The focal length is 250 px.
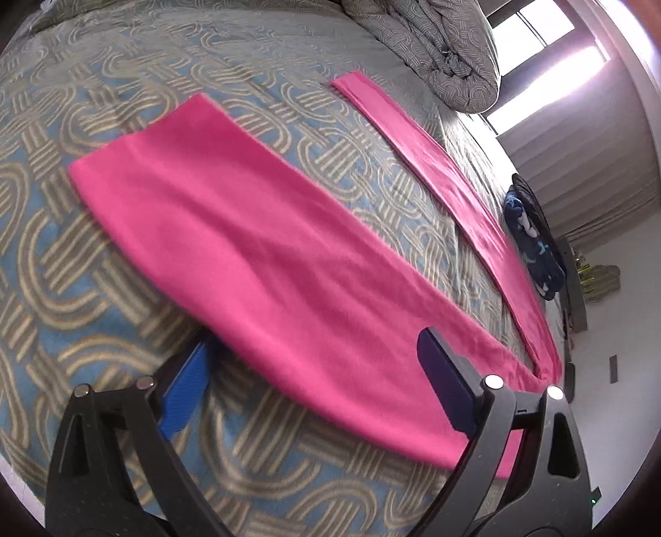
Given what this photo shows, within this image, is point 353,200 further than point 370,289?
Yes

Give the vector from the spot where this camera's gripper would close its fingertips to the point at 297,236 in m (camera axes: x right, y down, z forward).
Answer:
(-0.011, -0.049, 0.006)

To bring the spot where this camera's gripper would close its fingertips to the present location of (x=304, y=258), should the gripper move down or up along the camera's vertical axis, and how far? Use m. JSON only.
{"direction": "up", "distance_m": 0.037}

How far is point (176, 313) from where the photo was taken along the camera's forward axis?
95mm

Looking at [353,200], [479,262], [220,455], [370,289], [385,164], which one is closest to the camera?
[220,455]

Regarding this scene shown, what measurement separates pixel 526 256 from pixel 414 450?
20.29 inches

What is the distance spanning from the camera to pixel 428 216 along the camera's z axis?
9.73 inches

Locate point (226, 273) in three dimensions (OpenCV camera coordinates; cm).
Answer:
(-4.2, 0.5, 11.0)

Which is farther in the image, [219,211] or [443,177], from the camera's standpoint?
[443,177]

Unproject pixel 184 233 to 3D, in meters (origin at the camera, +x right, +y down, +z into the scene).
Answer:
(-0.061, -0.014, 0.104)

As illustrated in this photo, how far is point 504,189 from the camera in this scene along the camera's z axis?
1.779 ft

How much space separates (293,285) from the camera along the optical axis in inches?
4.98

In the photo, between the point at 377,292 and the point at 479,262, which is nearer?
the point at 377,292

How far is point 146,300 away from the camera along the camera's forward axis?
0.088 m

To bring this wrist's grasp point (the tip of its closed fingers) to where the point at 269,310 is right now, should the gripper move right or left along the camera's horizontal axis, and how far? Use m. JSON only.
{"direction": "left", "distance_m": 0.023}

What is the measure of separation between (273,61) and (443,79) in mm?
580

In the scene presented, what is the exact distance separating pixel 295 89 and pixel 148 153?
167mm

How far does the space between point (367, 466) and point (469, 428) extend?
0.268 feet

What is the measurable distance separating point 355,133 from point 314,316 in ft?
0.615

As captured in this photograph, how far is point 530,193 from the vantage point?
0.473 meters

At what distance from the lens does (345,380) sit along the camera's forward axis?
0.402 ft

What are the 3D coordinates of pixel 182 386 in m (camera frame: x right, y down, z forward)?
(-0.047, 0.043, 0.072)

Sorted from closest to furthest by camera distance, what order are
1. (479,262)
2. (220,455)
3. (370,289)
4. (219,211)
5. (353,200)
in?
(220,455) < (219,211) < (370,289) < (353,200) < (479,262)

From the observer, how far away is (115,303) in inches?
3.11

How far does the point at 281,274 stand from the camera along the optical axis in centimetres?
12.5

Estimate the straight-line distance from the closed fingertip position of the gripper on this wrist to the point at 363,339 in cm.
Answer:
2.8

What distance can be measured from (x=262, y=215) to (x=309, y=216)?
0.095ft
